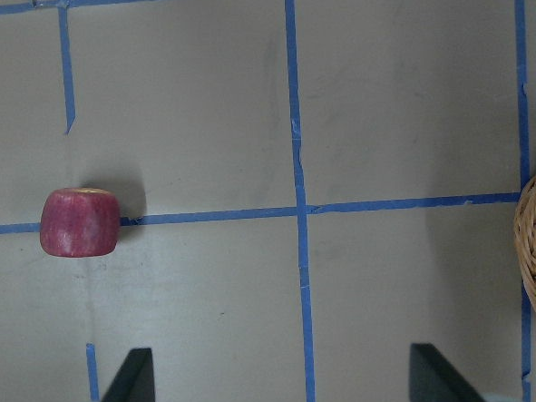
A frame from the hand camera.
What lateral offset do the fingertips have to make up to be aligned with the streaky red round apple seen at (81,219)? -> left by 174 millimetres
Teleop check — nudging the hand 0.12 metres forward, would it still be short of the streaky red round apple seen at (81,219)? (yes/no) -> yes
